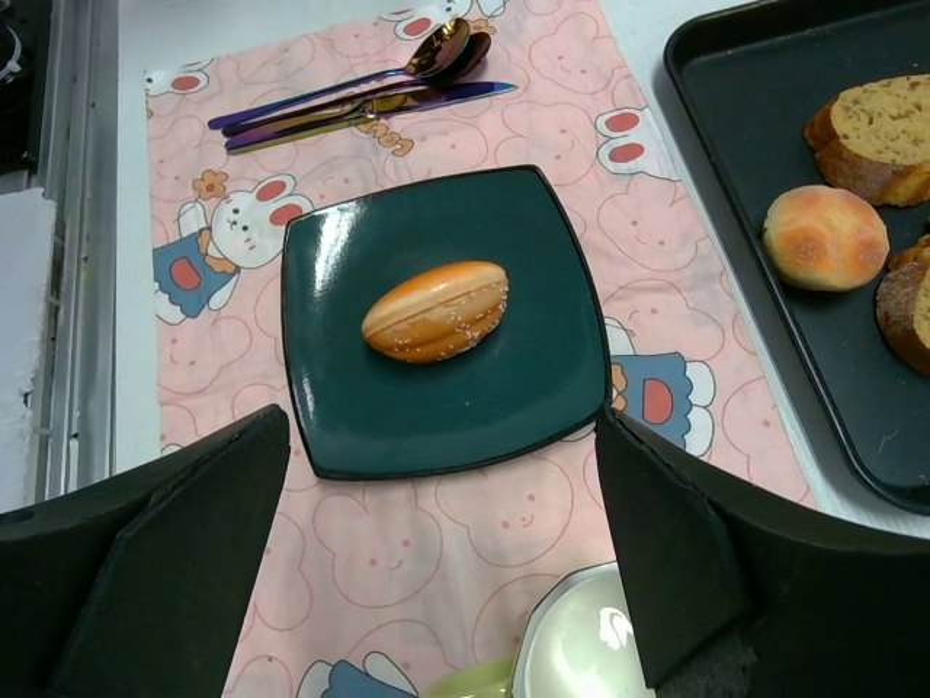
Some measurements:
Q: the bread at pixel (451, 306), width
A) 2.0 centimeters
B) 4.7 centimeters
C) 7.1 centimeters
D) 3.1 centimeters
A: B
Q: Give your best guess for how wide the teal plate is.
A) 3.9 centimeters
B) 18.7 centimeters
C) 8.5 centimeters
A: B
Q: what depth is the black tray at pixel (753, 69) at
A) 69.2 centimeters
B) 39.8 centimeters
C) 120.1 centimeters
A: B
